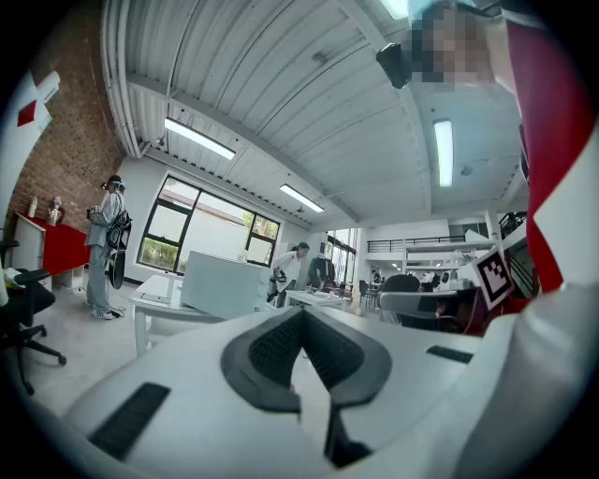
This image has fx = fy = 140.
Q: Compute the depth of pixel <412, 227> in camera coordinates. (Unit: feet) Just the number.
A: 14.3
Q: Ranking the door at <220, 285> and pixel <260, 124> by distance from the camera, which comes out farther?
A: pixel <260, 124>
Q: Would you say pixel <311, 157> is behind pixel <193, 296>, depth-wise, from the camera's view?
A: yes
